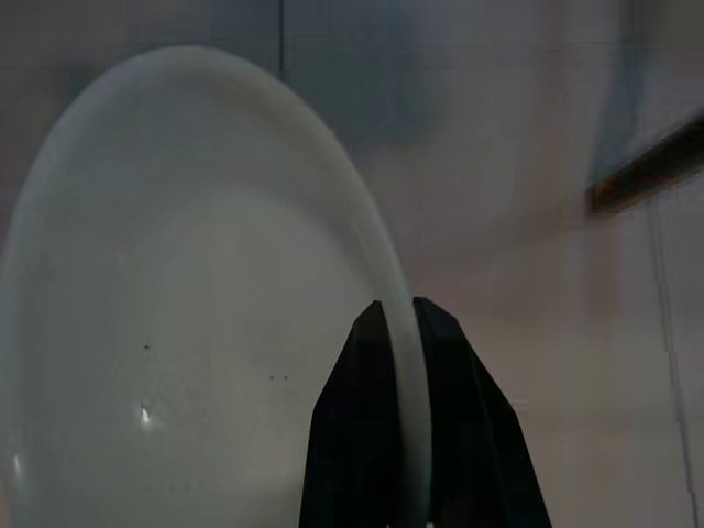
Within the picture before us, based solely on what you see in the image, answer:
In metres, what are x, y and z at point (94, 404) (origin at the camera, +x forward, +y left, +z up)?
(0.159, 0.090, -0.051)

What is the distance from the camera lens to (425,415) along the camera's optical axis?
0.237 feet

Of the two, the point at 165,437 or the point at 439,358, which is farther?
the point at 165,437

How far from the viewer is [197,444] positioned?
137 millimetres

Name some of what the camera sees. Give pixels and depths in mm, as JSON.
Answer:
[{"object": "white plate", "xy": [166, 330], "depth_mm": 143}]

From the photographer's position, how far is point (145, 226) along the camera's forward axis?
145 millimetres

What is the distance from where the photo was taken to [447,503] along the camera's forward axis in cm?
6.7

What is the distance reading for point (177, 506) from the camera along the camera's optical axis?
0.443 feet

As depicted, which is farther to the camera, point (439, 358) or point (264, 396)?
point (264, 396)

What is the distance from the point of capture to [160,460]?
13.9cm

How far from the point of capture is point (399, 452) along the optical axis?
69mm

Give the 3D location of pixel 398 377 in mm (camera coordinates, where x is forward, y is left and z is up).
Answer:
(76, -8, -20)

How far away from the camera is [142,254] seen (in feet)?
0.478

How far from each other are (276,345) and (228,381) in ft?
0.061

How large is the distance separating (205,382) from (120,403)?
0.033 metres

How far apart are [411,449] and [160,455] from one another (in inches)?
3.98

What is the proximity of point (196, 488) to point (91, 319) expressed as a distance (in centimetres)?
7.0

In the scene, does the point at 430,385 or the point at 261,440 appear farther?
the point at 261,440
